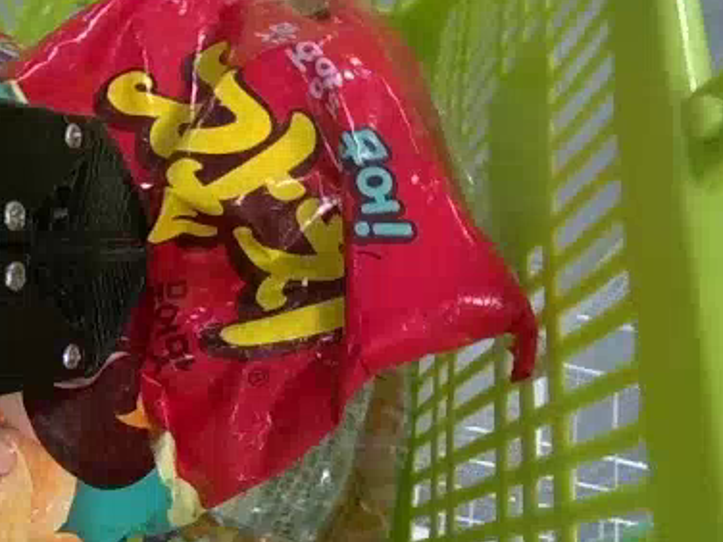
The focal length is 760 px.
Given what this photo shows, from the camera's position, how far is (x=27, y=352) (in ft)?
0.459

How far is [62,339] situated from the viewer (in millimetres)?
149

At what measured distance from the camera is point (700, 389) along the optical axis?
12.4 centimetres

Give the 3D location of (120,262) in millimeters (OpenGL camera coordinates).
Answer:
(-52, 2, -168)

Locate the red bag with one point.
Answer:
(383, 218)

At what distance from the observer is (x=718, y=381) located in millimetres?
122

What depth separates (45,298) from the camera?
0.144 m

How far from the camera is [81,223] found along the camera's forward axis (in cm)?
15.5

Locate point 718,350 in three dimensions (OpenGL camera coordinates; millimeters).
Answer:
(60, -13, -124)

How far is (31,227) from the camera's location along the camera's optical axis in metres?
0.139

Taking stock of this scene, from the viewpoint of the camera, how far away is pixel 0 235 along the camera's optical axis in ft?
0.428
